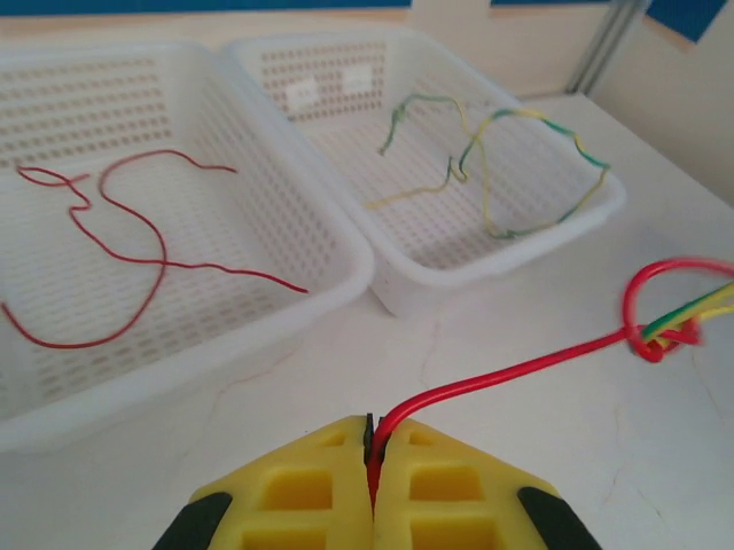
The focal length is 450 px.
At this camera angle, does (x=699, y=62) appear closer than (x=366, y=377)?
No

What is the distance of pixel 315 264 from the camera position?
0.350m

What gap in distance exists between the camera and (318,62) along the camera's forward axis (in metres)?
0.506

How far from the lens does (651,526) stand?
320 mm

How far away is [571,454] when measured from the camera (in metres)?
0.346

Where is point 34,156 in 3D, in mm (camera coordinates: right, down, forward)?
(-308, -109, 413)

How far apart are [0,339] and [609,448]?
46.1cm

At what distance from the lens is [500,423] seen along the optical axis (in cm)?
35.2

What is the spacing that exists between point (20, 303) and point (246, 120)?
0.751 ft

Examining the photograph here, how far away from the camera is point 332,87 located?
0.532m

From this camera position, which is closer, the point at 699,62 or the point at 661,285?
the point at 661,285

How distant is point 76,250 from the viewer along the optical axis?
37.7cm

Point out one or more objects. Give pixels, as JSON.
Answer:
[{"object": "small knot", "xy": [665, 336]}, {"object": "red cable", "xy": [507, 374]}]

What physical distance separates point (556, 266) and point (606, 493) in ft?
0.743

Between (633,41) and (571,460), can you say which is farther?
(633,41)

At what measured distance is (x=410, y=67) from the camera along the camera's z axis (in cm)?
56.4

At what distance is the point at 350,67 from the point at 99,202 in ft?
1.023

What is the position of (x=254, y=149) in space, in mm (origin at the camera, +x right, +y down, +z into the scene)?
(-99, -109, 392)
